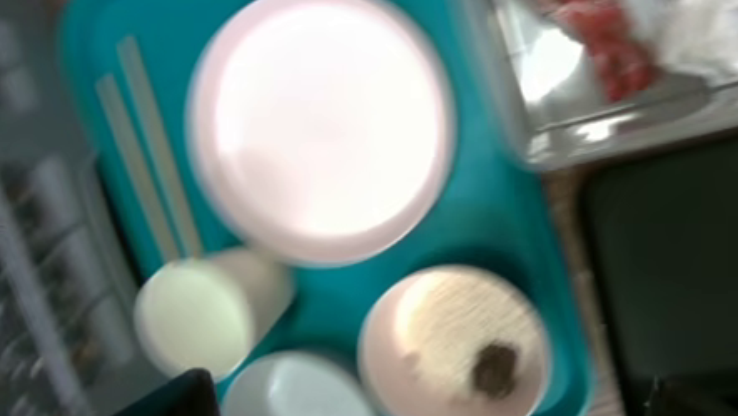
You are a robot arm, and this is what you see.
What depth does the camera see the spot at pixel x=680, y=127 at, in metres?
0.289
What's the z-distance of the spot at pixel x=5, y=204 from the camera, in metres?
0.365
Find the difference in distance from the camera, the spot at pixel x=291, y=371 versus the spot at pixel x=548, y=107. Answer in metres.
0.092
